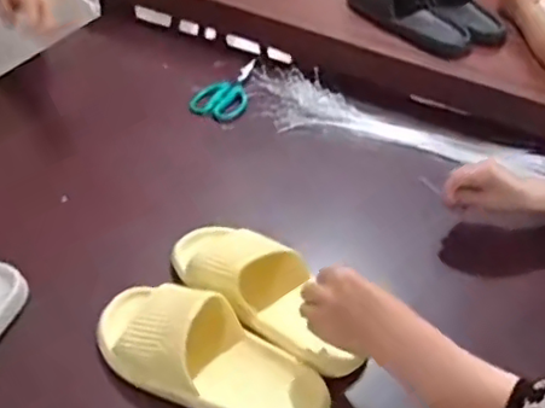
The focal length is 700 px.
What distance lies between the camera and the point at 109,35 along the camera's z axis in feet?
4.415

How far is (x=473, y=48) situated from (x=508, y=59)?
6.5cm

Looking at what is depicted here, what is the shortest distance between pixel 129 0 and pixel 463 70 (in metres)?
0.660

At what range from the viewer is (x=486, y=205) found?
87.2 cm

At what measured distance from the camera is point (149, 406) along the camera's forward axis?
72.8 cm

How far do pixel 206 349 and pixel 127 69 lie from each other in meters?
0.688

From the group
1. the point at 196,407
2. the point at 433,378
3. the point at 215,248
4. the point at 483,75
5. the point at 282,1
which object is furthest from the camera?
the point at 282,1

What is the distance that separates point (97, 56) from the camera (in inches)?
50.41

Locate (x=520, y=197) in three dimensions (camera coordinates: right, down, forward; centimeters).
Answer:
(31.3, -0.8, 85.9)

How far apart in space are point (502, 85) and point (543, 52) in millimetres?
137

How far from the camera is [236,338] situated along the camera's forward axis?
745 mm

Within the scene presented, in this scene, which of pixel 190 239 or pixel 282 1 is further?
pixel 282 1

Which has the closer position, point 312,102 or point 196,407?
point 196,407

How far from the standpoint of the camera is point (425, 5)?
1.159 meters

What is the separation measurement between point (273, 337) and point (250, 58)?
1.978 ft

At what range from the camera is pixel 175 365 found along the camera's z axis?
71.6 centimetres

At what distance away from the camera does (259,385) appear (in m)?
0.719

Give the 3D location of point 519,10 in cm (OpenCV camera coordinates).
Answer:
(43.5, -34.2, 117.6)

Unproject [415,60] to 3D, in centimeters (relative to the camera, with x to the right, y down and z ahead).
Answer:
(23.1, -23.2, 110.1)

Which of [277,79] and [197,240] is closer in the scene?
[197,240]

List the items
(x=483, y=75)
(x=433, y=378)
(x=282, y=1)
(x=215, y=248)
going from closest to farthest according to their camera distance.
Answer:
1. (x=433, y=378)
2. (x=215, y=248)
3. (x=483, y=75)
4. (x=282, y=1)

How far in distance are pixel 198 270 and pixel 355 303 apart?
229mm

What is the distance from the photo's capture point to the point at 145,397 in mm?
730
